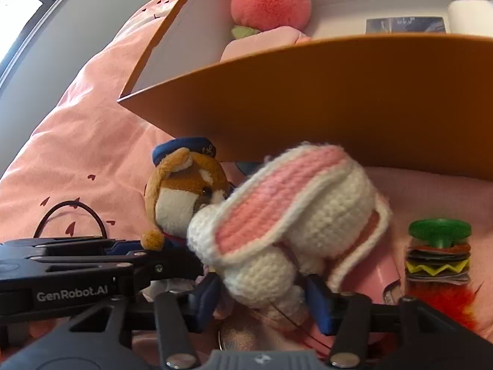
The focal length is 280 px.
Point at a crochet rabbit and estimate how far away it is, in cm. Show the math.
Location: (302, 213)
Edges: (226, 287), (363, 169)
Span in pixels = √((363 - 226)² + (287 - 169)²) = 181 px
Real span ≈ 9.1 cm
Depth = focal length × real span / span in pixels = 280 × 9.1 / 181 = 14.1 cm
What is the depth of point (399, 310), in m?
0.081
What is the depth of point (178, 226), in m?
0.166
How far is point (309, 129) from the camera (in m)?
0.162
